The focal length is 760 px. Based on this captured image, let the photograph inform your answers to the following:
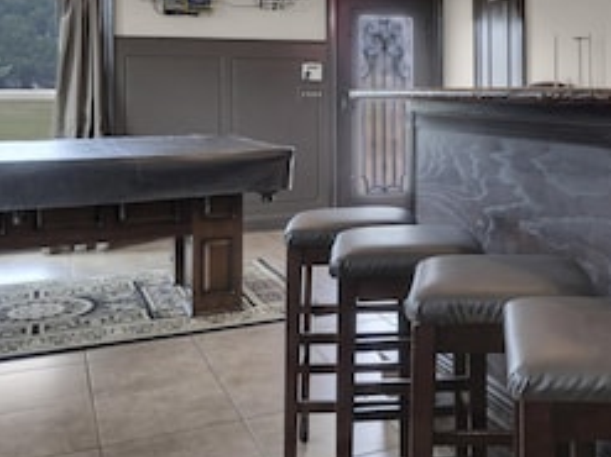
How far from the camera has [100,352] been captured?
3.96m

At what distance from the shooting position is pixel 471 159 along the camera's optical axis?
2577mm

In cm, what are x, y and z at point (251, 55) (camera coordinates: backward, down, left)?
(-684, -154, 46)

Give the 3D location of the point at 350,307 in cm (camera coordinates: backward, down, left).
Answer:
(-212, 21, -13)

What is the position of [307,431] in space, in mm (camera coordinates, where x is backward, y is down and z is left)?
(-2847, 690, -34)

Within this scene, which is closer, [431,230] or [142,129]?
[431,230]

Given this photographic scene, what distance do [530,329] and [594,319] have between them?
0.41ft

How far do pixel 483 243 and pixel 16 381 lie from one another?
2.16 m

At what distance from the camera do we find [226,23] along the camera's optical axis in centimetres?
674

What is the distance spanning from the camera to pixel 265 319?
429cm

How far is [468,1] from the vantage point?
675 centimetres

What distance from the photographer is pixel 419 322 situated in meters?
1.62

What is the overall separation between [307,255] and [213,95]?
14.8ft

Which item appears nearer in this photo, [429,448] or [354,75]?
[429,448]

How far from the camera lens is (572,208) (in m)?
2.01

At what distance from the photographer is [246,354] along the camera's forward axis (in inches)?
149

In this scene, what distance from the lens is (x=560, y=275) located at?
1.73 m

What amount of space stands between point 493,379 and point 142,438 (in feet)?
4.18

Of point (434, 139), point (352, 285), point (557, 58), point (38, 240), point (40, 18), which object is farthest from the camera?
point (40, 18)

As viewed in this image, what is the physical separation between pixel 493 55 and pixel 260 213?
2.48 m

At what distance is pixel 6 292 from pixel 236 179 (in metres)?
1.75

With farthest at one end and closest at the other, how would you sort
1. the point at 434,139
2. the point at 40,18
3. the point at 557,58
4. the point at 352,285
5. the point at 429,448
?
the point at 40,18, the point at 557,58, the point at 434,139, the point at 352,285, the point at 429,448

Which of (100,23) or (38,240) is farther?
(100,23)
